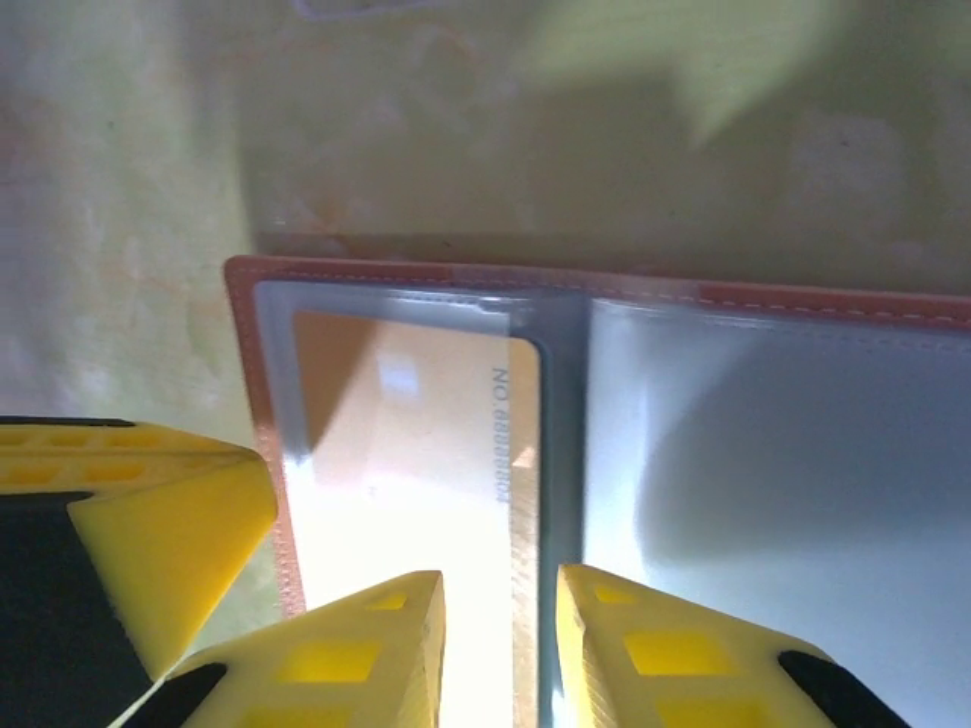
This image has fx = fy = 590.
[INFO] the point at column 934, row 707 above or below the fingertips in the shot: below
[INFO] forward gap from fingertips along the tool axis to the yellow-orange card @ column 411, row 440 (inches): 1.2
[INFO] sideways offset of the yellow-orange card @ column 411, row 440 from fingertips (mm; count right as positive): -17
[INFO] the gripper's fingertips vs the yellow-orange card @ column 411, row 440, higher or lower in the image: lower
